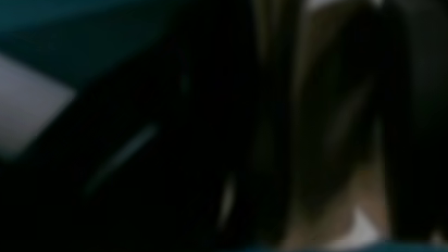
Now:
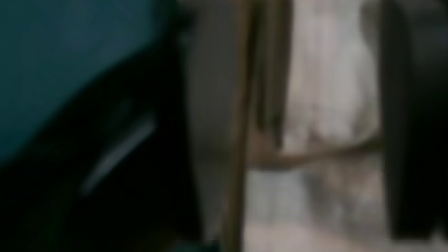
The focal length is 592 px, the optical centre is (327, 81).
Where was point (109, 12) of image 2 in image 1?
out of view
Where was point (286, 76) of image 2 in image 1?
out of view
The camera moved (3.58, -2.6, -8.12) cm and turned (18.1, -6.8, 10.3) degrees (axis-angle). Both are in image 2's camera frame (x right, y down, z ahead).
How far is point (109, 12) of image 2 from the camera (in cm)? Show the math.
Match in image 1: out of view, so can't triangulate
Estimated depth ≈ 20.2 cm
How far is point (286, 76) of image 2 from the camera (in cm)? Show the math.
Match in image 1: out of view, so can't triangulate
Estimated depth ≈ 18.1 cm
